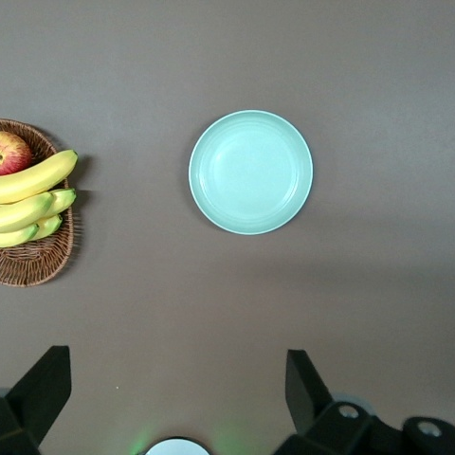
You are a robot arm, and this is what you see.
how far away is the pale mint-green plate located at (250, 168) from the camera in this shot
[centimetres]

60.9

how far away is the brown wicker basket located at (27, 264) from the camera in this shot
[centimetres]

64.4

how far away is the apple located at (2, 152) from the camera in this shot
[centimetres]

54.9

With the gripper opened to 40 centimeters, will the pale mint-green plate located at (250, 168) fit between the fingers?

yes

